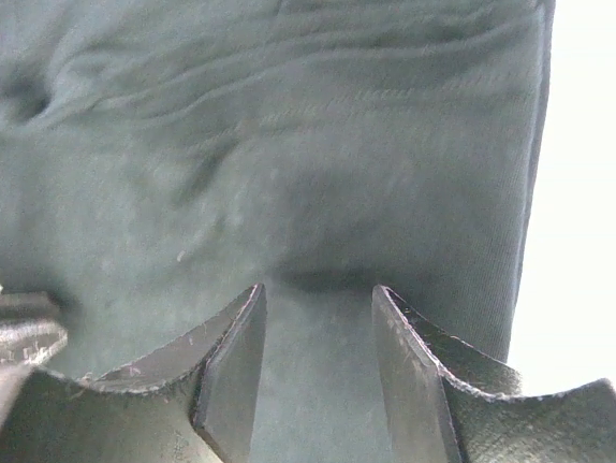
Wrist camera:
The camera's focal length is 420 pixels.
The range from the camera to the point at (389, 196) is 13.5cm.
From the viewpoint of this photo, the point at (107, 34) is 14.7cm away.
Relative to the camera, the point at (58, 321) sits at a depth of 20.6cm.
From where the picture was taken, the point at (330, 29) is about 12.4cm away.
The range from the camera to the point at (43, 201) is 18.8cm.
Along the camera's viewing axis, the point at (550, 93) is 11.8cm out.
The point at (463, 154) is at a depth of 12.5cm.
